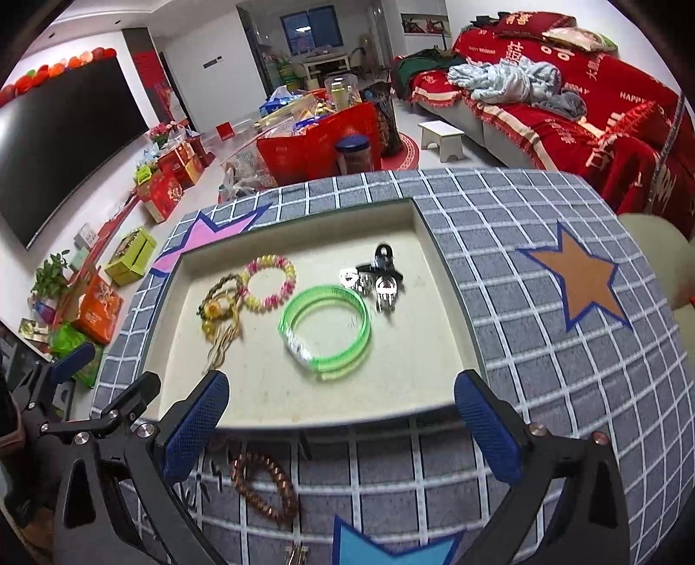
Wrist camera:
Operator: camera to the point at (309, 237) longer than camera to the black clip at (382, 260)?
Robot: Yes
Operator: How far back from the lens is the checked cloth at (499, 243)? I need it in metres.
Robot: Approximately 0.247 metres
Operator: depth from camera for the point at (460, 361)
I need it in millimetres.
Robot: Approximately 185 millimetres
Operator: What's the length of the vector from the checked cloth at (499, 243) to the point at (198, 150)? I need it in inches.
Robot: Approximately 113.4 inches
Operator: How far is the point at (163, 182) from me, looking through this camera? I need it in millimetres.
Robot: Approximately 1734 millimetres
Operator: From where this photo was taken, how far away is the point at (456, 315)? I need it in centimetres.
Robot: Approximately 19.0 centimetres
